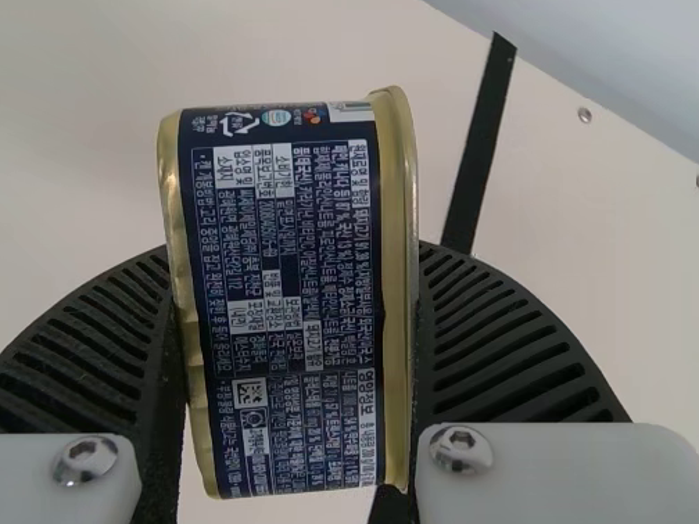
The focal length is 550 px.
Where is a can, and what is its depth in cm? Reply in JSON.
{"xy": [290, 201], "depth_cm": 9.6}
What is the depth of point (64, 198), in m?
0.30
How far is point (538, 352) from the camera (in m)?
0.09
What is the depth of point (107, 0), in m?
0.33
